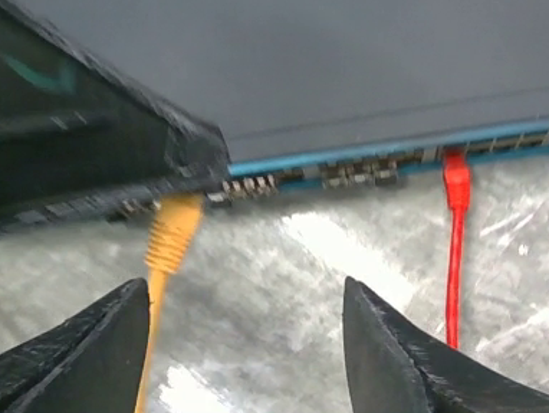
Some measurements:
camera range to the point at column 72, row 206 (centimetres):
15
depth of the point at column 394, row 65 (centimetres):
31
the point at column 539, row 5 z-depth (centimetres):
31
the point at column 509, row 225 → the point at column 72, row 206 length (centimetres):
25
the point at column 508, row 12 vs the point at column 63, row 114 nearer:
point at column 63, row 114
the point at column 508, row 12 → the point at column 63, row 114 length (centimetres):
26
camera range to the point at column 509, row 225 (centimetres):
32
